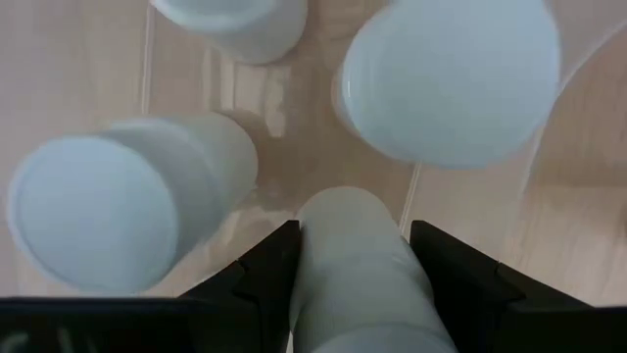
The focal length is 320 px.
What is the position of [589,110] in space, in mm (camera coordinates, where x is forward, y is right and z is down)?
(132, 115, -29)

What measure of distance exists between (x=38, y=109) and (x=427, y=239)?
16.0cm

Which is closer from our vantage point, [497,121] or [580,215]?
[497,121]

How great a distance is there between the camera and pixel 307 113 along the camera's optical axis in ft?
0.433

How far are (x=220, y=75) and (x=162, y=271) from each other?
8.6cm

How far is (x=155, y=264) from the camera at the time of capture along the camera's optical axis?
6.9cm

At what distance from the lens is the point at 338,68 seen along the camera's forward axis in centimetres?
12.8

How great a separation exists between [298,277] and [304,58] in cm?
8.6

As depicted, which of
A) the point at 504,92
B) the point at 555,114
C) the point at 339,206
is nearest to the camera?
the point at 504,92

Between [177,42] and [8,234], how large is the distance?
4.62 inches

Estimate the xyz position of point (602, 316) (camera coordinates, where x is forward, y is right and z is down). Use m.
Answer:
(0.037, 0.034, 0.016)

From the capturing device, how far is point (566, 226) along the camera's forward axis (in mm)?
144

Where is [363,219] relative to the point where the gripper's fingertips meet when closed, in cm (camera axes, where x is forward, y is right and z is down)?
(-1.2, 0.4, -0.7)

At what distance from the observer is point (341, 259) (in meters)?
0.076

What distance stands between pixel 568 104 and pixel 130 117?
0.604 feet

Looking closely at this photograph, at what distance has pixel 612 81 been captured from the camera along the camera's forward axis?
13.0cm

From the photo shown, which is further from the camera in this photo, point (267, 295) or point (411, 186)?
point (411, 186)

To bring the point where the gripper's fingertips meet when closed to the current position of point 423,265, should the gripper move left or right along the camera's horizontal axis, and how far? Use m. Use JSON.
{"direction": "right", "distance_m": 0.019}

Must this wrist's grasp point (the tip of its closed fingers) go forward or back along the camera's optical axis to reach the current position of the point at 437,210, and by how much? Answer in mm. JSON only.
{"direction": "forward", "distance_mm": 32}

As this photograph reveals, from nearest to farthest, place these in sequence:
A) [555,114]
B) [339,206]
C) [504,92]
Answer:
[504,92] < [339,206] < [555,114]

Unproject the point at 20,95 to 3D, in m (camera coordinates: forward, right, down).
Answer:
(0.130, -0.123, -0.035)

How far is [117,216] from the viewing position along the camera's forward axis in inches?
2.65

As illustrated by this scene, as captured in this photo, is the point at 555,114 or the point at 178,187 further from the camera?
the point at 555,114

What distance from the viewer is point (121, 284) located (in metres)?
0.069

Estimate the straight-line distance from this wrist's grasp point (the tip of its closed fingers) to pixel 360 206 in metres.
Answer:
0.011

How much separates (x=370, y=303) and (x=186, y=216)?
0.044m

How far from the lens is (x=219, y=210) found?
90 millimetres
